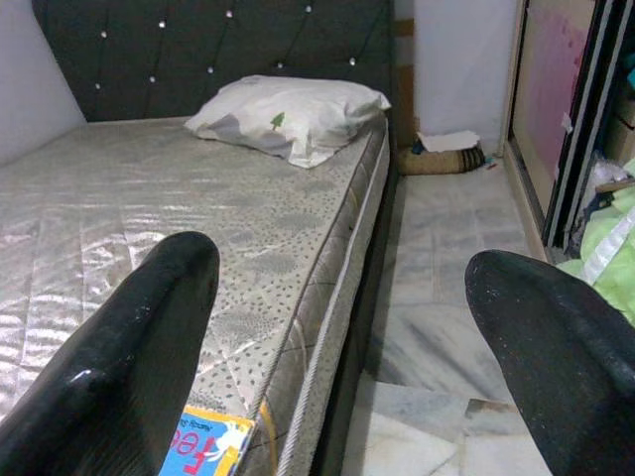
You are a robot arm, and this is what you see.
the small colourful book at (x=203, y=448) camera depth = 45 centimetres
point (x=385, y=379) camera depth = 94 centimetres
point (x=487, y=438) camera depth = 81 centimetres
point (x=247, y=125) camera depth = 117 centimetres
